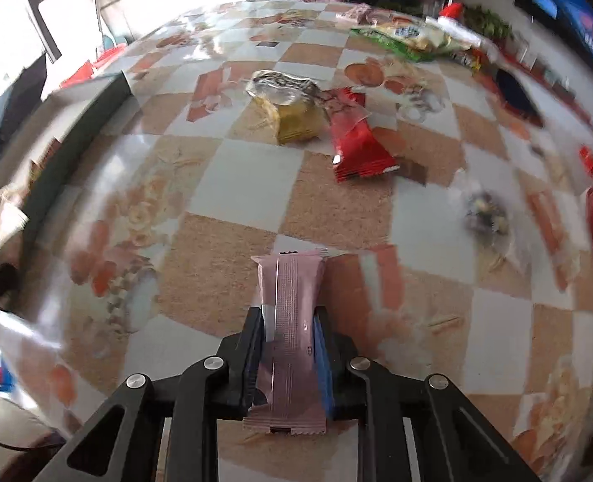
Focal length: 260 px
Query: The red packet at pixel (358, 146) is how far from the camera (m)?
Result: 0.151
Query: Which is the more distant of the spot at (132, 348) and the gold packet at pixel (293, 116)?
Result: gold packet at pixel (293, 116)
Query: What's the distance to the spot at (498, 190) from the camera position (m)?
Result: 0.161
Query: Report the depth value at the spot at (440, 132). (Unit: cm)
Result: 18.6
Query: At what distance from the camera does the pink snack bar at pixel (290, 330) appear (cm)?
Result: 11.1
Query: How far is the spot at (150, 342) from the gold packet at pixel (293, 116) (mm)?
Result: 172
